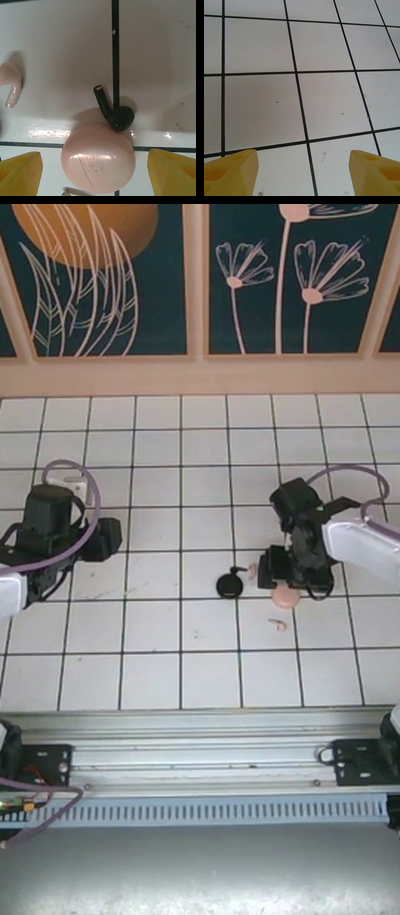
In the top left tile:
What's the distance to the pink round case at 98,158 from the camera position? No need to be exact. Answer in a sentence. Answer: From the lens, the pink round case at 98,158 is about 98 millimeters away.
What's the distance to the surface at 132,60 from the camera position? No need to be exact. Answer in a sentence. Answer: From the lens, the surface at 132,60 is about 96 millimeters away.
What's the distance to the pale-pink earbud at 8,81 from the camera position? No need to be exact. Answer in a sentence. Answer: From the lens, the pale-pink earbud at 8,81 is about 98 millimeters away.
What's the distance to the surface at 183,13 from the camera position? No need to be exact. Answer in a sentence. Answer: From the lens, the surface at 183,13 is about 86 millimeters away.
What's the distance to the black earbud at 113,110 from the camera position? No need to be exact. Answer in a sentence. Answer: From the lens, the black earbud at 113,110 is about 104 millimeters away.
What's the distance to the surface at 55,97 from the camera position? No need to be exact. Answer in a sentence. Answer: From the lens, the surface at 55,97 is about 109 millimeters away.
